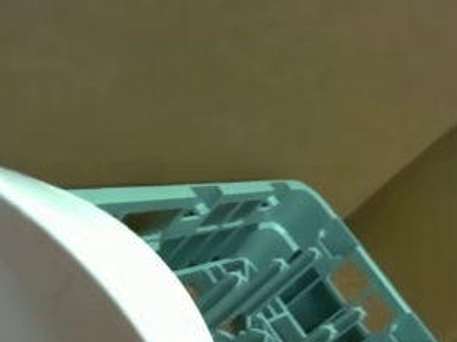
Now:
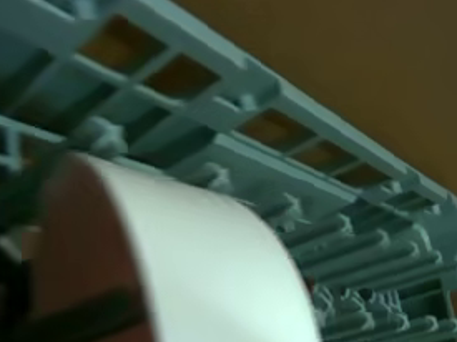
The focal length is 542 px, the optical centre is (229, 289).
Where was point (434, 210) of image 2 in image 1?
[270, 202]
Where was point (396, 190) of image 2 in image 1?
[202, 212]
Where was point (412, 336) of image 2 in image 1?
out of view
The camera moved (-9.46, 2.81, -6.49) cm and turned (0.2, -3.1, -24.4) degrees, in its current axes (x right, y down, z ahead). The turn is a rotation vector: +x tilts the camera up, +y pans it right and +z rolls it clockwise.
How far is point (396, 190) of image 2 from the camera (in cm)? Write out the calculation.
Match in image 1: (202, 212)
Lens distortion: small
With the camera's turn undone = (202, 212) rotated by (-0.2, 3.1, 24.4) degrees = (264, 216)
Disparity in x = 264 - 396 = -132 px
Pixels from centre = 264 - 229 = 35 px
Depth = (focal length * move right - pixels from centre * move ahead) / disparity = (542 * (-9.46) - 35 * (-6.49)) / (-132) = (-5127.32 - (-227.15)) / (-132) = -4900.17 / (-132) = 37.1 cm
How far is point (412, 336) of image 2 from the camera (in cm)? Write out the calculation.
Match in image 1: out of view, so can't triangulate
Depth by eye: about 43.6 cm
